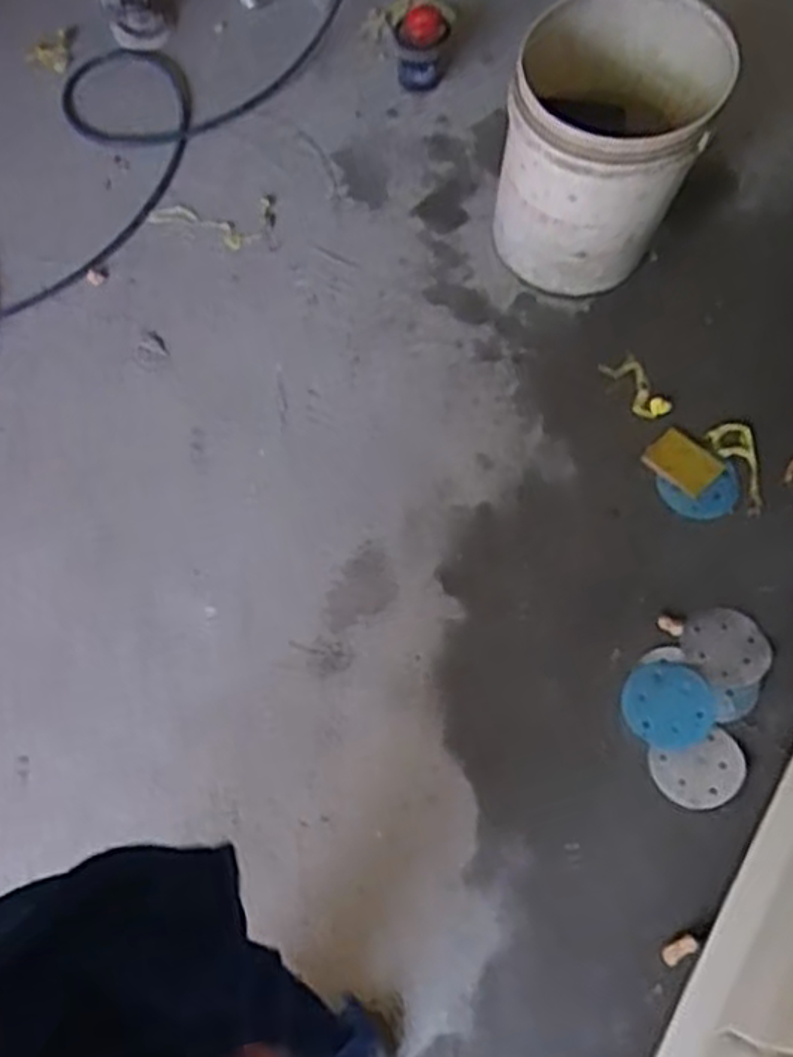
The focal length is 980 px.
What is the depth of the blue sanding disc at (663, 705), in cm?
137.9
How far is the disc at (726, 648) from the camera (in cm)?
142.3
